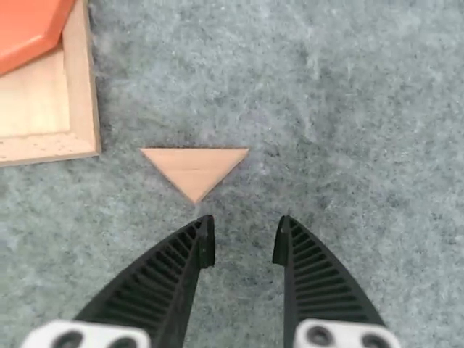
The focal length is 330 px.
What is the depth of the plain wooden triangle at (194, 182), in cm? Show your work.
Actual span: about 2.5 cm
Opposite edges: (194, 148), (194, 202)
Span in the image = 202 - 148 = 54 px
Depth = focal length * actual span / span in the image = 330 * 2.5 / 54 = 15.3 cm
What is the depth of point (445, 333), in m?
0.159
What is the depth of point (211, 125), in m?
0.159
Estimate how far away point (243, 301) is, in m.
0.146
